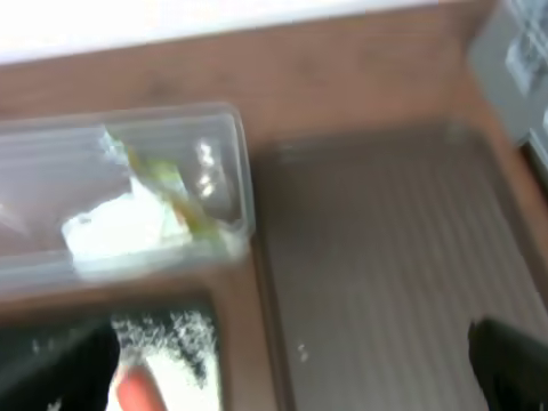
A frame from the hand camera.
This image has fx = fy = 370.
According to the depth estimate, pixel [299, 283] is 0.381 meters from the camera.
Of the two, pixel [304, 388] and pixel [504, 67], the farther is pixel [504, 67].
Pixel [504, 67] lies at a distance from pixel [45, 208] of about 0.564 meters.
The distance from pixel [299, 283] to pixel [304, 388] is 0.098 meters.
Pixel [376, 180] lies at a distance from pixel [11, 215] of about 0.404 meters.
